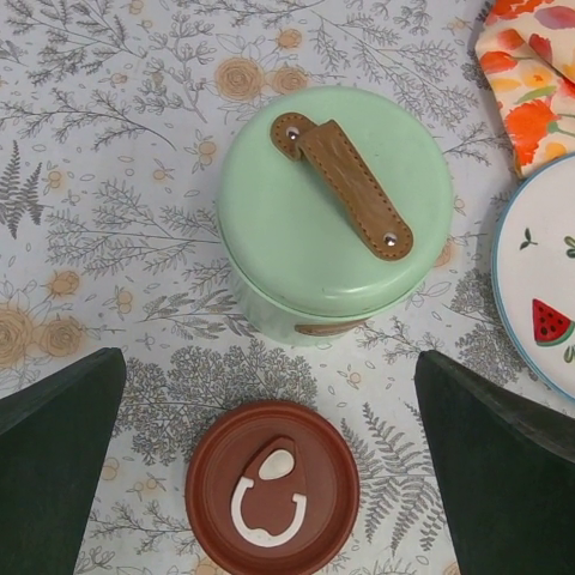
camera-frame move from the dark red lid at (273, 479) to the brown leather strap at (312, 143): 2 cm right, 18 cm up and 12 cm back
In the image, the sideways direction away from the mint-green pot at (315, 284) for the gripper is left.
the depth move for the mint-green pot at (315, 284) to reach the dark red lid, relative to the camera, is farther
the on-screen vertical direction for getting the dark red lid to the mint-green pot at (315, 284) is up
